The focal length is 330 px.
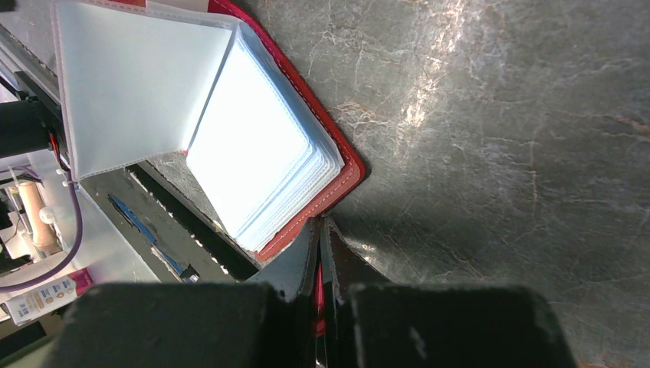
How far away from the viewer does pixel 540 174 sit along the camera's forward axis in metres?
0.090

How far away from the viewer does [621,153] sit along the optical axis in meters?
0.077

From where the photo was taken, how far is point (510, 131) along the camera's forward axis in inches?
3.58

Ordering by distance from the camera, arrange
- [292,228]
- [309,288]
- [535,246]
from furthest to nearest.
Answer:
[292,228] → [535,246] → [309,288]

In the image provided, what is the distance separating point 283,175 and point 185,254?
19.0 cm

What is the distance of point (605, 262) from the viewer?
0.087 meters

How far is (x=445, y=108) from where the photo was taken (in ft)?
0.329

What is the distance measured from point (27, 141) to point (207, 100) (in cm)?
37.9

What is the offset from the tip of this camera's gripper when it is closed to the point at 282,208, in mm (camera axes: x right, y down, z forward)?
(-18, -6, 5)

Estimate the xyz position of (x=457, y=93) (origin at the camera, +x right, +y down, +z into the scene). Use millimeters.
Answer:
(39, -27, 97)

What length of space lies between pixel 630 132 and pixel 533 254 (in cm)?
4.1

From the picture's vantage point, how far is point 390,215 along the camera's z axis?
0.128 meters

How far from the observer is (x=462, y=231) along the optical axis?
0.363 feet

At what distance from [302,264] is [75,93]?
0.108 m

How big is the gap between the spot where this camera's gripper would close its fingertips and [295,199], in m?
0.016

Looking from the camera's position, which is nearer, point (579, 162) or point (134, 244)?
point (579, 162)

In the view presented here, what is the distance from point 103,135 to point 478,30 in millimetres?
152

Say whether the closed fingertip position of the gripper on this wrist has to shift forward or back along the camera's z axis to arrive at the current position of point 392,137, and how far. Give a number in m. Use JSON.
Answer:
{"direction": "back", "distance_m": 0.034}

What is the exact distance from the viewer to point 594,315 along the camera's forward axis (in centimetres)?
9.3

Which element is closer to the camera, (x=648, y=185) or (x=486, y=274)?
(x=648, y=185)

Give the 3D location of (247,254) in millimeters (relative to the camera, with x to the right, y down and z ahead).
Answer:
(-53, 47, 228)

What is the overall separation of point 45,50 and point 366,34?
0.417 metres

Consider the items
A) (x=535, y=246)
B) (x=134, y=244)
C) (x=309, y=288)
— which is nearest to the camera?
(x=309, y=288)

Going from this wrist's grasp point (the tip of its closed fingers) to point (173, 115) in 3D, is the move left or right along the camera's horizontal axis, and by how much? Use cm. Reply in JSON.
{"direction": "left", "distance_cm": 7.3}

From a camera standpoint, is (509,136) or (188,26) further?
(188,26)

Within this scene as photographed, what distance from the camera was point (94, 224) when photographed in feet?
1.564

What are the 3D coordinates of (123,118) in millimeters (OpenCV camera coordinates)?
(-88, -30, 145)
